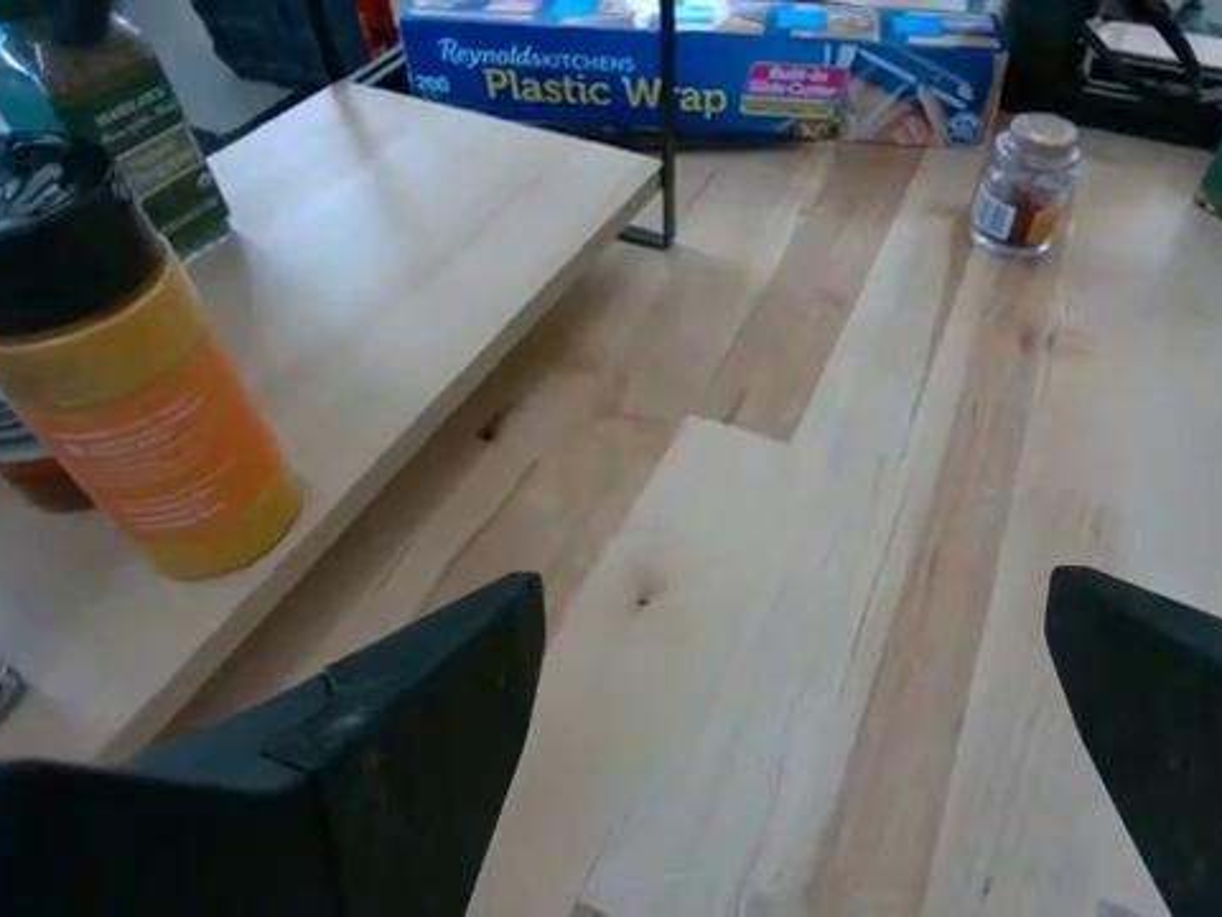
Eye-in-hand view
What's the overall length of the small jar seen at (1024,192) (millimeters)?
It comes to about 68 millimeters.

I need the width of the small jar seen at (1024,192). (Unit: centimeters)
The small jar seen at (1024,192): about 4.2 centimeters.

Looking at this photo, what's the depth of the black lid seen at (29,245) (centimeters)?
Roughly 15.7 centimeters from the viewpoint.

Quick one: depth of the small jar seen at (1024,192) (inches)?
About 15.5 inches.

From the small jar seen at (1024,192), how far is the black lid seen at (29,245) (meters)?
Looks like 0.380 meters.

